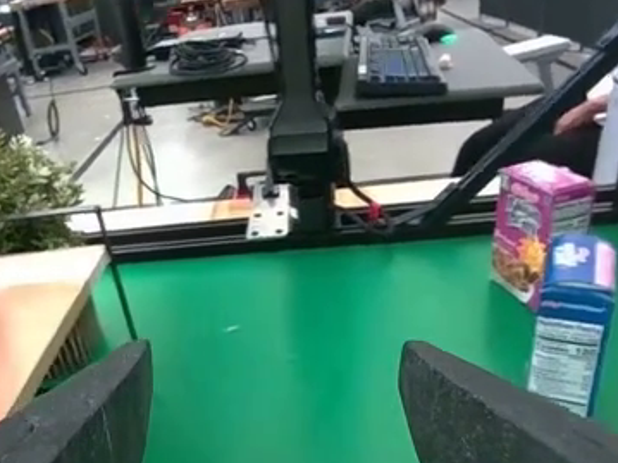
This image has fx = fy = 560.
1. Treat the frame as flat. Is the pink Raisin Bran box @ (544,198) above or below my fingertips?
The pink Raisin Bran box @ (544,198) appears above the fingertips in the frame.
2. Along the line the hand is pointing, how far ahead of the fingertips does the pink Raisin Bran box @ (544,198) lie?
About 36.3 cm.
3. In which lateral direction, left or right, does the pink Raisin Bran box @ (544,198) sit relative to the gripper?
Right, judging by the image.
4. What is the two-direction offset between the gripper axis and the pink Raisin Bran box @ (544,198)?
Shift 25.6 cm right and 5.0 cm down.
